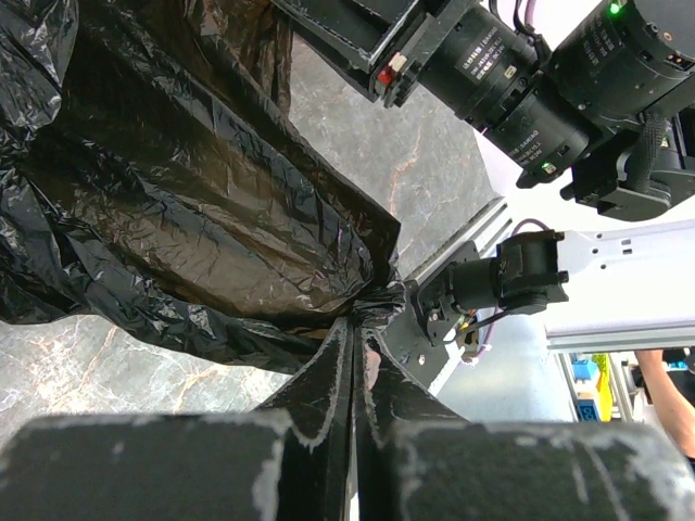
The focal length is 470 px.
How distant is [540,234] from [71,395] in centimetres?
46.1

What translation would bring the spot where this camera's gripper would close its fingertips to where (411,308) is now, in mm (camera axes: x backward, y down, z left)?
(-379, 35, -70)

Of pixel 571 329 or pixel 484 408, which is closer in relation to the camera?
pixel 484 408

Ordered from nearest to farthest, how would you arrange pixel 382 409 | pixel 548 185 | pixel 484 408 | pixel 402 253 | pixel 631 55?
pixel 382 409 → pixel 631 55 → pixel 402 253 → pixel 484 408 → pixel 548 185

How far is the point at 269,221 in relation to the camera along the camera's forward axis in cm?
17.2

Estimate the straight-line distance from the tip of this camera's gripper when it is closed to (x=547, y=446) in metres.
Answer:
0.119

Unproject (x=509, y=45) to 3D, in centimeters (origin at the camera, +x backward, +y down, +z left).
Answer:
(-25.3, -11.8, -8.9)

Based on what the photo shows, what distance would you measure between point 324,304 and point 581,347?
0.858 metres

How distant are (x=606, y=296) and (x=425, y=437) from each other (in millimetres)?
916

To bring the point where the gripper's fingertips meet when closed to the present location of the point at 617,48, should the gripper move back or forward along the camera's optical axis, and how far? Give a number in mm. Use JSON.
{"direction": "forward", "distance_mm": 68}

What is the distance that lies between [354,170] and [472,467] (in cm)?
48.0

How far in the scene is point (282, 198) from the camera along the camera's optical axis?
0.574 ft

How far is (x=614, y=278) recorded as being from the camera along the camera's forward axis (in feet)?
1.581

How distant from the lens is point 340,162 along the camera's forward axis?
1.569 ft

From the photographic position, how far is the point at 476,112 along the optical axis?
0.277m

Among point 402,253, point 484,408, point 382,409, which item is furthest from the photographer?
point 484,408

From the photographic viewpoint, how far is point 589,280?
0.493 m

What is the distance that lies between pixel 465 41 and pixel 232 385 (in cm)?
26.8

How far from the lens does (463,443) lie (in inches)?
1.22

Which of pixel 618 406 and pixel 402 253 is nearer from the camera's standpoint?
pixel 402 253

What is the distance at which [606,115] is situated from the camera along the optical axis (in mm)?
246

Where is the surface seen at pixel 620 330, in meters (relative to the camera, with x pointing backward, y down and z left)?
(-0.826, 0.126, -0.492)

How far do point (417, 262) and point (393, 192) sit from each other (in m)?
0.089

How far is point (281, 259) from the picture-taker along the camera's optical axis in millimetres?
168

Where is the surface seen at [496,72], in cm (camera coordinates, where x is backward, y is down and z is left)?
(-25.7, -10.5, -8.3)

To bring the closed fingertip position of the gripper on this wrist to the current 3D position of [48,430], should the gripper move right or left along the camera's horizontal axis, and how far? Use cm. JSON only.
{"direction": "left", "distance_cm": 2.3}

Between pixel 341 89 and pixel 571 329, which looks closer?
pixel 341 89
